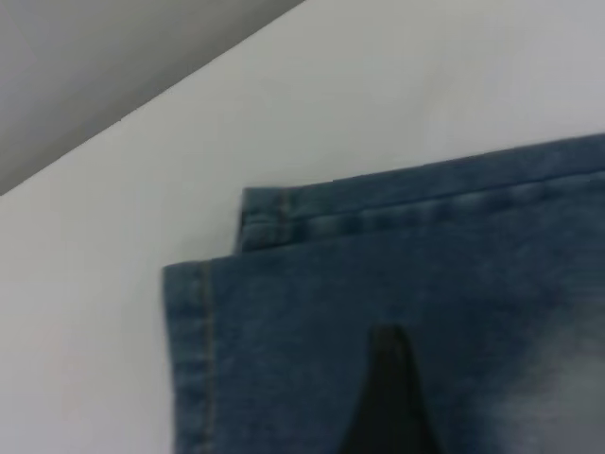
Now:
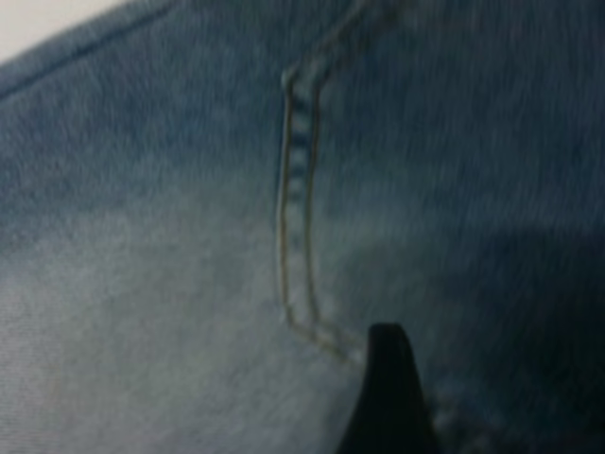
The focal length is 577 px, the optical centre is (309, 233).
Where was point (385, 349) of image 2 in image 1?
on the gripper
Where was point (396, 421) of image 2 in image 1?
on the gripper
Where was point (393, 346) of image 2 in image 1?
on the gripper
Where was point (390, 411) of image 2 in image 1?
on the gripper
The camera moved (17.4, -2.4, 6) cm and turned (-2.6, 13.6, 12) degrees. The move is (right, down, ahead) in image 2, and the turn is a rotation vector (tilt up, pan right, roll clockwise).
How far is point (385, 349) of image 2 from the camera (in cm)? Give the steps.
In image 1: it moves with the camera, so can't triangulate
Estimated depth ≈ 11.2 cm
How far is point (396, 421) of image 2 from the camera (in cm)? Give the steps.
In image 1: it moves with the camera, so can't triangulate
Estimated depth ≈ 8.9 cm
